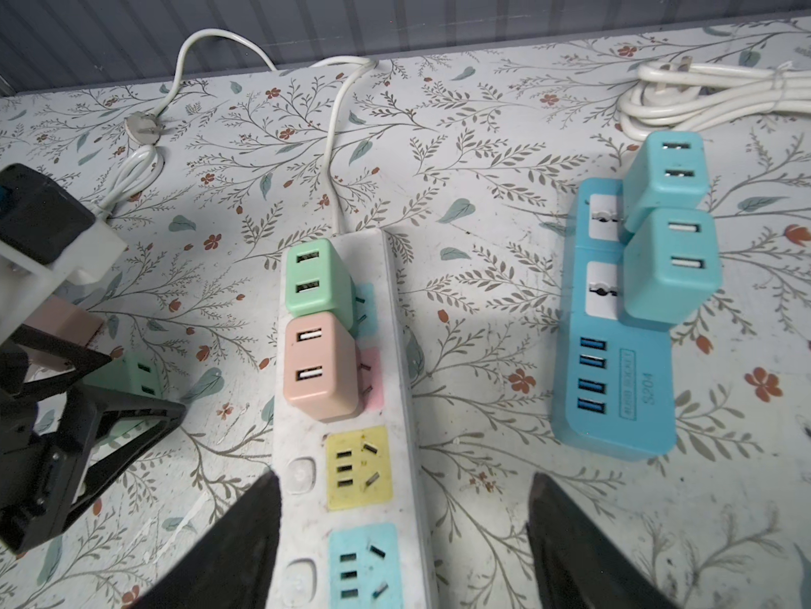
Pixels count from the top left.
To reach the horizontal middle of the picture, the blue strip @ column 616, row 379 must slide left.
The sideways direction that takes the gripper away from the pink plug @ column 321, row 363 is right.
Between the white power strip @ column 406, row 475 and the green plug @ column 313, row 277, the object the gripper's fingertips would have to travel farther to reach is the green plug.
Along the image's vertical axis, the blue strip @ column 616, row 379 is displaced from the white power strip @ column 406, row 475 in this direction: up.
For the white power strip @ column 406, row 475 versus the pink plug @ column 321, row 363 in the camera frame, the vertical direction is down.
